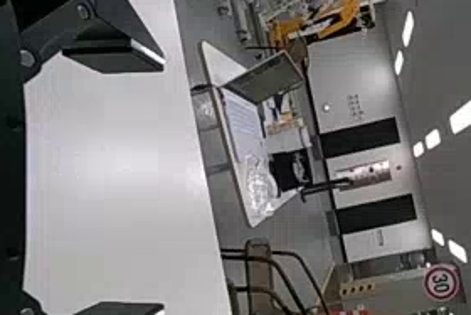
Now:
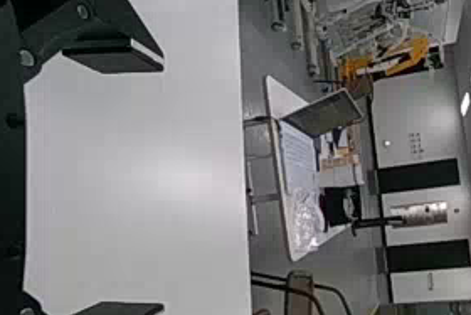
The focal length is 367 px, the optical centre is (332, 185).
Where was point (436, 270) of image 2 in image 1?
[385, 226]
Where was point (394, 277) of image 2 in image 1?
[346, 238]
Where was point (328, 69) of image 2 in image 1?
[260, 34]
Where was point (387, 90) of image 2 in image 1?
[322, 53]
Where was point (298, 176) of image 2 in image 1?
[246, 143]
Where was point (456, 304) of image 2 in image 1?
[406, 255]
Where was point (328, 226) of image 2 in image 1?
[281, 191]
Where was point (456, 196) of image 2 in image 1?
[397, 153]
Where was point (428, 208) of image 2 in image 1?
[371, 168]
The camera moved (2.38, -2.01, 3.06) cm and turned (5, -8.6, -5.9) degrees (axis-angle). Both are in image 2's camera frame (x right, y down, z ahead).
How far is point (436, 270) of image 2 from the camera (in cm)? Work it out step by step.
Same point in image 1: (385, 226)
Lens distortion: small
With the camera's turn undone = (385, 226) rotated by (-5, 8.6, 5.9) degrees = (438, 269)
Shift in x = 438 - 436 = 2 px, too small to triangulate
Depth ≈ 922.0 cm
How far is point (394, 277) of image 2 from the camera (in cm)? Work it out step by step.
Same point in image 1: (346, 238)
Lens distortion: small
With the camera's turn undone = (346, 238) rotated by (-5, 8.6, 5.9) degrees = (395, 276)
Shift in x = 395 - 394 = 1 px, too small to triangulate
Depth ≈ 942.3 cm
